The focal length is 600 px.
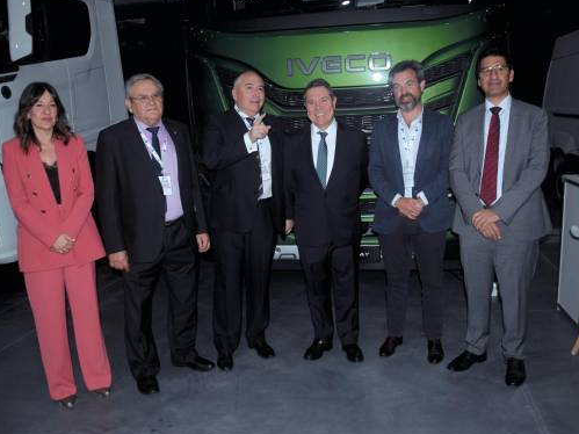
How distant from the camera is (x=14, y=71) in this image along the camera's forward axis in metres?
4.06

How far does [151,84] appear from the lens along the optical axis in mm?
3122

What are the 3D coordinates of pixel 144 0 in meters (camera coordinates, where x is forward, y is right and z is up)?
(5.97, -1.44, 2.15)

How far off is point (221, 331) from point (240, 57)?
1915 mm

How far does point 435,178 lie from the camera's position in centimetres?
340

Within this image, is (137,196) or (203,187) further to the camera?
(203,187)

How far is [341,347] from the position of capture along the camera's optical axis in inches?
150

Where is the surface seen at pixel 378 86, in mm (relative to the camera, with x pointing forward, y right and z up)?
(4175, 619, 904)

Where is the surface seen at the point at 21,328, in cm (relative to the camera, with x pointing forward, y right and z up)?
(438, -195, -82)

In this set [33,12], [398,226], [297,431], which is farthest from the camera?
[33,12]

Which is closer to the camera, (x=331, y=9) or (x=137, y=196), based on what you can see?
(x=137, y=196)

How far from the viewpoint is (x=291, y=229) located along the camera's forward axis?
12.5 ft

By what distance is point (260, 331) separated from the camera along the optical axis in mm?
3743

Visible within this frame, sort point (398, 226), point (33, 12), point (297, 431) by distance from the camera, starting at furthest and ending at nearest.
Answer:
point (33, 12) → point (398, 226) → point (297, 431)

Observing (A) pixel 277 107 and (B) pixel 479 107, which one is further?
(A) pixel 277 107

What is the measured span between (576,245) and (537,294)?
2.68 feet

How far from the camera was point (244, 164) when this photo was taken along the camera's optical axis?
11.1 feet

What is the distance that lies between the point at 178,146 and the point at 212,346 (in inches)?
55.8

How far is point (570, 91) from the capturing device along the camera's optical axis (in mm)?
6703

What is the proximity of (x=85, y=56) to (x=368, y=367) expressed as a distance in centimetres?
326

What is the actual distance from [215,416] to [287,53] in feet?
8.05

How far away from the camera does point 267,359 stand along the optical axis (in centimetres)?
370

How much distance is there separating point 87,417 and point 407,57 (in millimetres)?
2997
